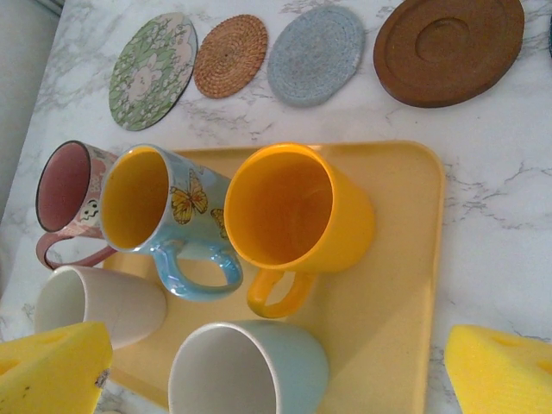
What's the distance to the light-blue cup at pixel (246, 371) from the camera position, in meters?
about 0.266 m
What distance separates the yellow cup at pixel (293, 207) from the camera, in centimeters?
about 30.0 cm
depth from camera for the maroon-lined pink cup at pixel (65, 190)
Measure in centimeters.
about 34.0 cm
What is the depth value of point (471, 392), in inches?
about 3.3 in
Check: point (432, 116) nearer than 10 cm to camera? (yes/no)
no
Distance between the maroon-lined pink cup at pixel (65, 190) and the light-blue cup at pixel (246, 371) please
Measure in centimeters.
about 25.1 cm
